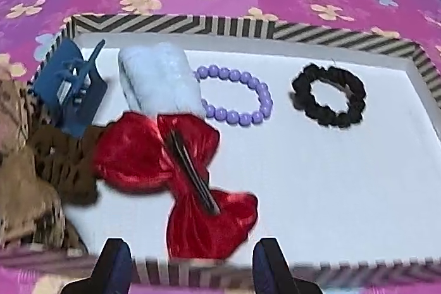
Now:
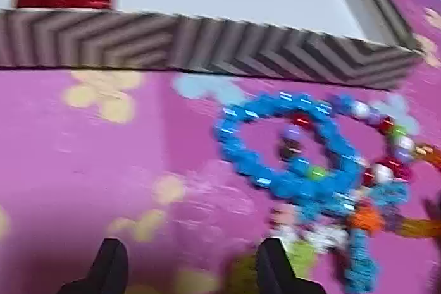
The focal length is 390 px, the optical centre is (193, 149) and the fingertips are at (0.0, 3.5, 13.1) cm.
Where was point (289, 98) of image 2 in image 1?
out of view
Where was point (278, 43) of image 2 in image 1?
[402, 271]
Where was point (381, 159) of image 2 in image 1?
out of view
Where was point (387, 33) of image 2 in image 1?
out of view
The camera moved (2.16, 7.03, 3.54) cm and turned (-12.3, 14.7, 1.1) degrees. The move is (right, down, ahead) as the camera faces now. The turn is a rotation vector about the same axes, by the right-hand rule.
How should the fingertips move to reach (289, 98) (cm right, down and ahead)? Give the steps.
In image 1: out of view, so can't triangulate
Depth ≈ 18.3 cm
Right of the camera = (x − centre x) × depth / focal length = (289 − 193) × 18.3 / 390 = 4.5 cm
Down from the camera = (y − centre y) × depth / focal length = (98 − 149) × 18.3 / 390 = -2.4 cm
From the fingertips = (right, down, depth) − fingertips = (4.5, -2.4, 18.3) − (0.0, 3.5, 13.1) = (4.5, -5.9, 5.2) cm
Between the fingers? no
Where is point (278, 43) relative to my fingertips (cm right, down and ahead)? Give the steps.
In image 1: (402, 271)
Lens distortion: too large to triangulate
Depth ≈ 17.5 cm
Right of the camera ≈ 4.0 cm
Down from the camera ≈ -4.9 cm
From the fingertips = (right, down, depth) − fingertips = (4.0, -4.9, 17.5) − (0.0, 3.5, 13.1) = (4.0, -8.4, 4.4) cm
Between the fingers? no
